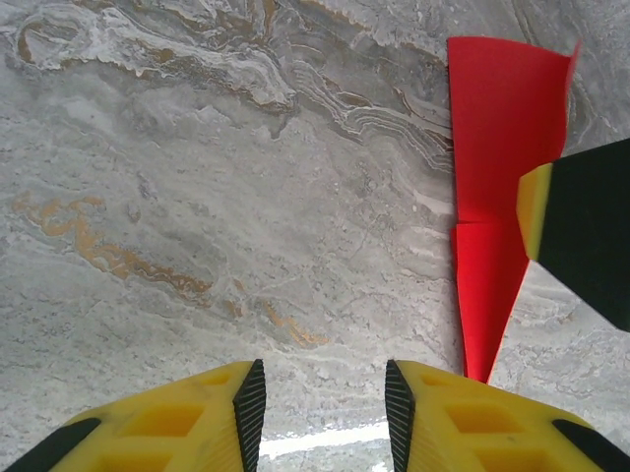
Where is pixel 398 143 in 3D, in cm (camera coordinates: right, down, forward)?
(3.7, -4.4, 18.2)

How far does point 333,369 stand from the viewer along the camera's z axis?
16.5 cm

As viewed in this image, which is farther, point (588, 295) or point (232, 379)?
point (588, 295)

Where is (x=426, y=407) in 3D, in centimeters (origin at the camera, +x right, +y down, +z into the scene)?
(1.8, 2.9, 6.6)

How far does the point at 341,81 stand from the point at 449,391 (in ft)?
0.47

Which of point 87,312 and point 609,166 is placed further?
point 87,312

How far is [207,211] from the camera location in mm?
151

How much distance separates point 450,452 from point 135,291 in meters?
0.12

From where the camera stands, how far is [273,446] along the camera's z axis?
155mm

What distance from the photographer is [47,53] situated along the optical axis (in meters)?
0.14

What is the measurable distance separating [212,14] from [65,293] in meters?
0.12

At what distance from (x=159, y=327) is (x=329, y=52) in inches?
5.37

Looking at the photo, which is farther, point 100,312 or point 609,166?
point 100,312

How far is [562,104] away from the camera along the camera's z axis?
8.57 inches

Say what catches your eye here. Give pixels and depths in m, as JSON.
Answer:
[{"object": "paper", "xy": [497, 128], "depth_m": 0.202}]

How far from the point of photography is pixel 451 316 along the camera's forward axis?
187mm

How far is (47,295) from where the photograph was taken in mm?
131

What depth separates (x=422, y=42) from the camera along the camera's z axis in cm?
19.1
